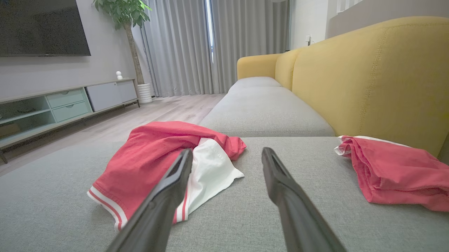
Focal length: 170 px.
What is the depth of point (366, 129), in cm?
54.6
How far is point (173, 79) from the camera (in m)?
3.796
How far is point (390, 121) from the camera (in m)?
0.512
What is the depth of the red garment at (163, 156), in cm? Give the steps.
Physical span ~ 21.6 cm
Opposite edges: (93, 199), (209, 129)
Span in pixels = sqrt((209 - 93)**2 + (199 - 129)**2) = 135 px
Depth = focal length * physical span / span in pixels = 170 * 21.6 / 135 = 27.2 cm
